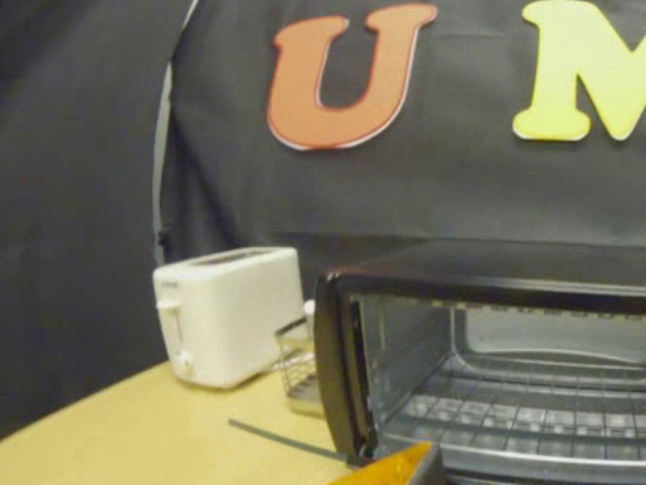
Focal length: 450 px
Is the spot at pixel (x=473, y=376) nearer to the camera than the spot at pixel (x=518, y=201), or the other way round?
the spot at pixel (x=473, y=376)
What distance separates the spot at pixel (x=582, y=231) from the camera? Answer in centimetres.
54.9 centimetres
Report the depth value at the spot at pixel (x=594, y=81). Answer in centimetres.
54.3 centimetres
